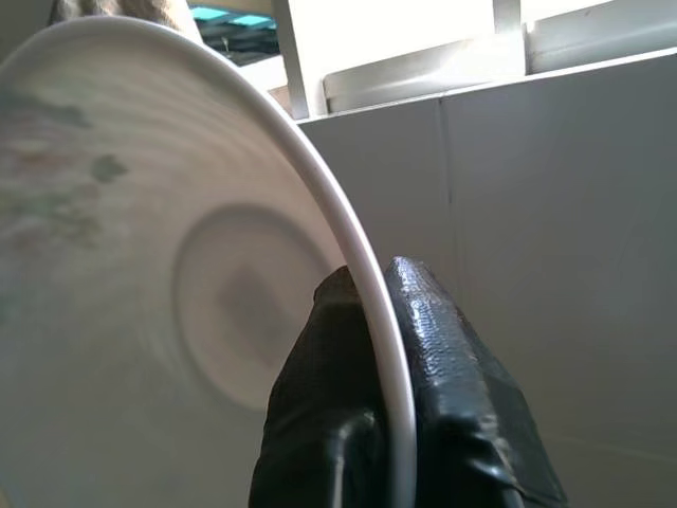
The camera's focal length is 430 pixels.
Looking at the spot at pixel 227,229 and the spot at pixel 85,40, the camera sits closer to the spot at pixel 85,40.
Seen from the camera, the spot at pixel 324,210 lies at a depth of 2.4 inches.
The segment joining the spot at pixel 168,116 and the spot at pixel 90,109 has a length of 0.8 inches.
A string stretched from the spot at pixel 324,210 to the spot at pixel 534,119 would measure 8.9 inches.
The spot at pixel 85,40 lies at a distance from the spot at pixel 508,152 of about 9.1 inches.
The image puts the spot at pixel 534,119 at a depth of 9.6 inches.
